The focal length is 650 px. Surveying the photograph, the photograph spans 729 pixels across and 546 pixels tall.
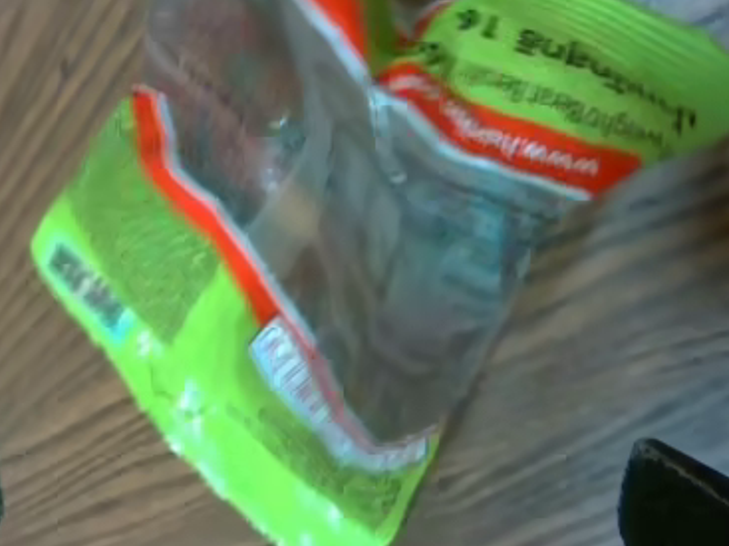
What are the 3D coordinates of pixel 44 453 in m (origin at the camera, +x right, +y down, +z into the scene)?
(-0.127, 0.072, 0.248)

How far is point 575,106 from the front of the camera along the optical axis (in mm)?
113

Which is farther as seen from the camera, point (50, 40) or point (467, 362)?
point (50, 40)

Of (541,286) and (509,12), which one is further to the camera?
(541,286)

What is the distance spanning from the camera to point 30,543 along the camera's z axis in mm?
267

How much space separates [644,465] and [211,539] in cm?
16.6

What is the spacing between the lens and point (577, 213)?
14.6 cm

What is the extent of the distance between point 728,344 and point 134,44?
0.172 metres

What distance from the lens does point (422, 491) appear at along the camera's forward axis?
0.178 meters

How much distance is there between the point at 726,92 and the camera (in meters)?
0.127

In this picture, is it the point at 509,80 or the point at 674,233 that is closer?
the point at 509,80

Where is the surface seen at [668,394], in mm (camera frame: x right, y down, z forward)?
(65, 26, 146)

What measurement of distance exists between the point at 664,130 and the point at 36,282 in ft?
0.683

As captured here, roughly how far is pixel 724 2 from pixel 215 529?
0.663 feet

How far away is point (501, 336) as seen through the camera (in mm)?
159

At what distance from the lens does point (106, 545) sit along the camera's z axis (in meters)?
0.244

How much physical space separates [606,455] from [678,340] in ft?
0.105

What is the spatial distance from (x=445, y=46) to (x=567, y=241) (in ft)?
0.178

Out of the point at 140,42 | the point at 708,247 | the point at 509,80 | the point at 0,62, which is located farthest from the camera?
the point at 0,62

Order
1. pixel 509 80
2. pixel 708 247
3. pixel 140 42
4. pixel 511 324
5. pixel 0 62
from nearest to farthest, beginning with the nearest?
1. pixel 509 80
2. pixel 708 247
3. pixel 511 324
4. pixel 140 42
5. pixel 0 62

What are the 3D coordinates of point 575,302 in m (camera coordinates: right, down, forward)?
(0.047, 0.006, 0.150)

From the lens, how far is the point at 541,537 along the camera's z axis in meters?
0.167

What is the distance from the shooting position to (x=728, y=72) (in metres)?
0.126
